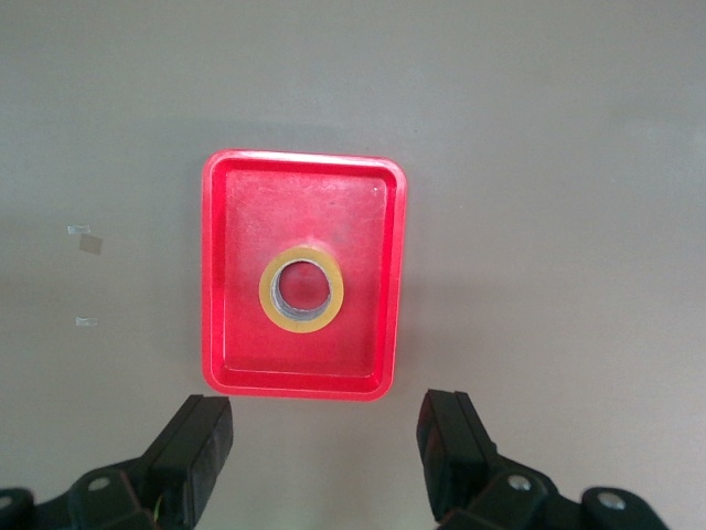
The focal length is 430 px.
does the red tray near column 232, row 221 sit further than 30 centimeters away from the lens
yes
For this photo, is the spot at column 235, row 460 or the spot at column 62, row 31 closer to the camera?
the spot at column 62, row 31
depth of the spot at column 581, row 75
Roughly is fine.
56 centimeters
